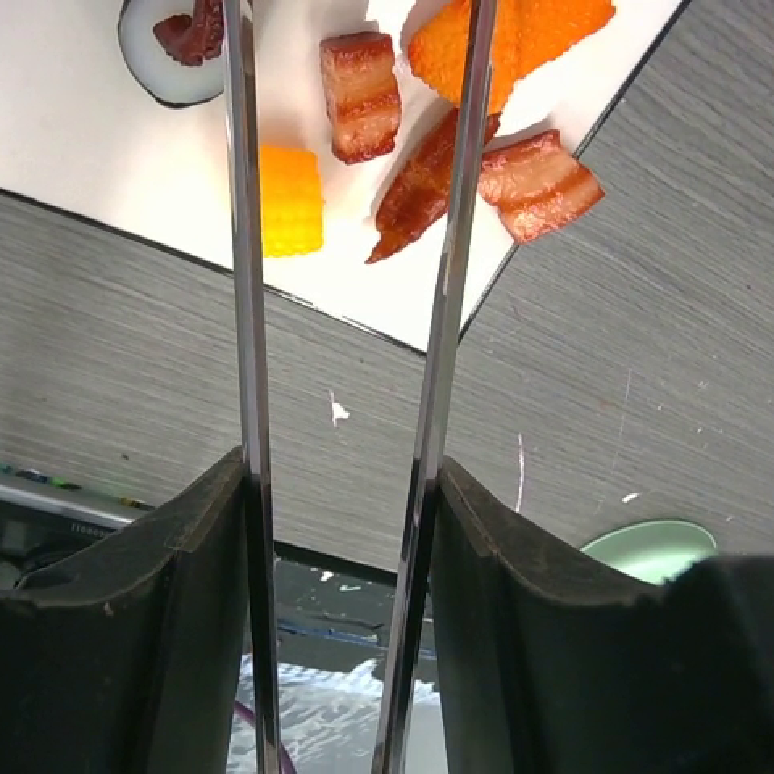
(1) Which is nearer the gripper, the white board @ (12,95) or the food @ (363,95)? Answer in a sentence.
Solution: Between the food @ (363,95) and the white board, my fingertips are closest to the food.
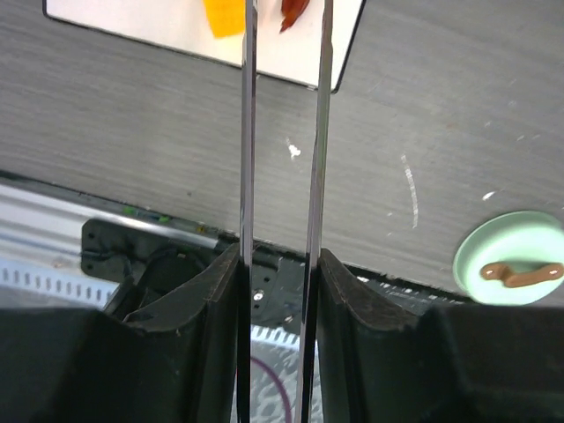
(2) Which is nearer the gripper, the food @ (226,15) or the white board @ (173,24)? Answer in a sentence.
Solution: Between the white board and the food @ (226,15), my fingertips are closest to the food.
